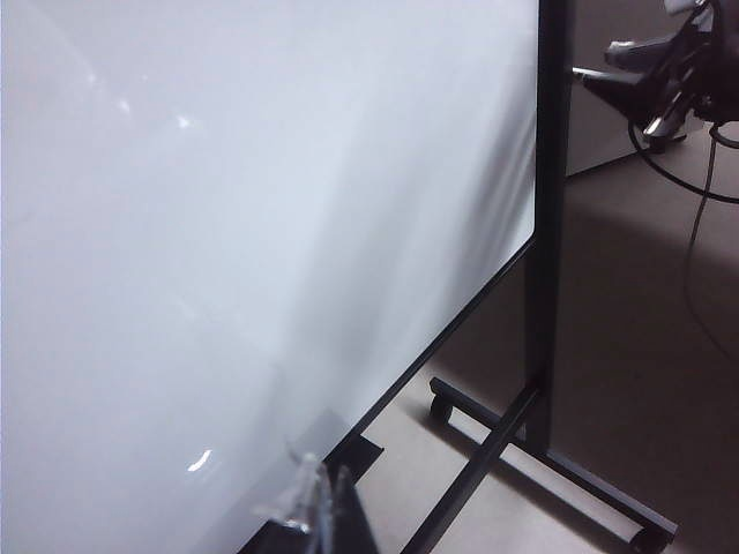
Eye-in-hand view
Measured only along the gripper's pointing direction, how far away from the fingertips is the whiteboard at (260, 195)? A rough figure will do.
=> 0.23 metres
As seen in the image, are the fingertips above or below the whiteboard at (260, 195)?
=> below
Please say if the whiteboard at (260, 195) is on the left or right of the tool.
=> left
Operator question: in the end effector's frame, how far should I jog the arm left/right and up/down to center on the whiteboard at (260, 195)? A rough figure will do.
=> 0.06 metres to the left and 0.03 metres down
